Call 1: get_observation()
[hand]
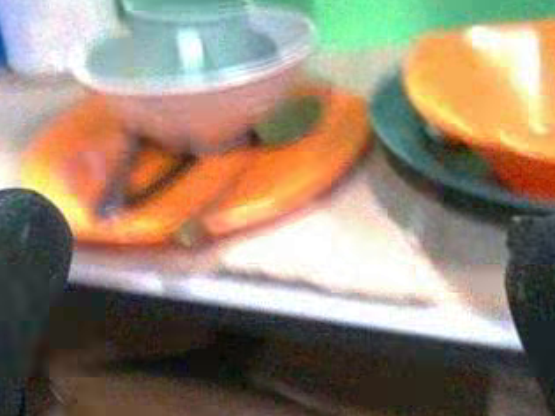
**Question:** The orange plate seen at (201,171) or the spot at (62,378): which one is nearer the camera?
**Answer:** The orange plate seen at (201,171)

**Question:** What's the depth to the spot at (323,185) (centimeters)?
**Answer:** 37 centimeters

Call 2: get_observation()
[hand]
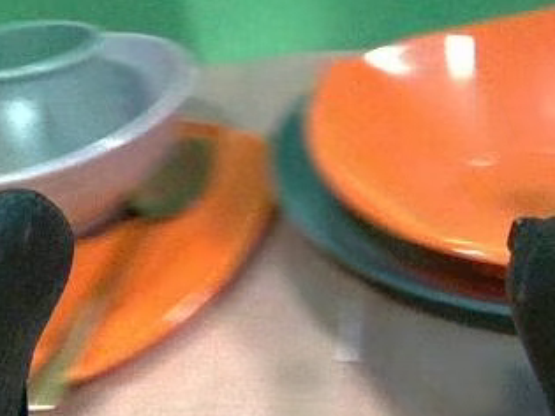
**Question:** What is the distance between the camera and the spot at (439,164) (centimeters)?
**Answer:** 32 centimeters

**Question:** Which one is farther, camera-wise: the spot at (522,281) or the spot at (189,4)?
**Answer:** The spot at (189,4)

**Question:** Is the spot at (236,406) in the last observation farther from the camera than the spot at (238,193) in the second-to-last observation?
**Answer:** Nope

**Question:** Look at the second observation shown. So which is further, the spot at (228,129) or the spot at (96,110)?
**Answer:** The spot at (228,129)

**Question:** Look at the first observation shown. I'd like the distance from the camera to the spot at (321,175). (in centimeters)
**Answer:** 38 centimeters

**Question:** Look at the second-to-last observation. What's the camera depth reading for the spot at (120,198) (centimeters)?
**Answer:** 38 centimeters

